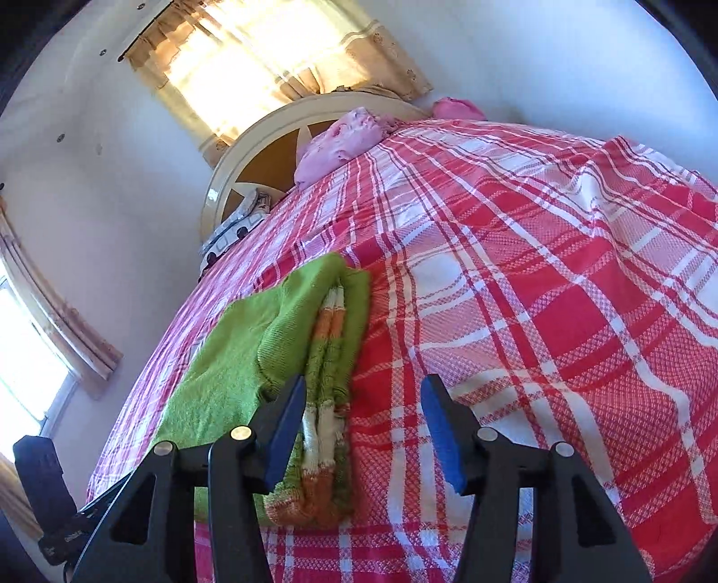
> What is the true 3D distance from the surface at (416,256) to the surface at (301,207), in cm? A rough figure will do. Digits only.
74
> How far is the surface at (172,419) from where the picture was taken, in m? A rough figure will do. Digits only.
0.18
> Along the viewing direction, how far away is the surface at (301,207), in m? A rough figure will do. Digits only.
0.88
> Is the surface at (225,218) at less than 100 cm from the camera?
No.
